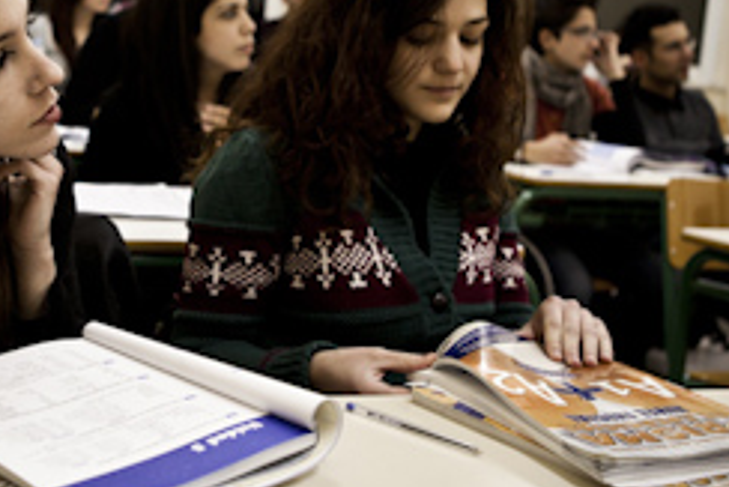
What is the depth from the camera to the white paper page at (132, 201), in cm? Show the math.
Edges: (74, 198), (190, 203)
Real size across the view ≈ 25.3 cm
Size in pixels = √((190 − 74)² + (203 − 198)²) = 116 px
Focal length ≈ 1110 px
Distance from the camera = focal length × real size / size in pixels = 1110 × 25.3 / 116 = 242.1 cm
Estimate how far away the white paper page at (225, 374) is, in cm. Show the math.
Edges: (83, 333), (334, 417)
Real size across the view ≈ 24.9 cm
Size in pixels = √((334 − 83)² + (417 − 333)²) = 265 px
Distance from the camera = focal length × real size / size in pixels = 1110 × 24.9 / 265 = 104.3 cm
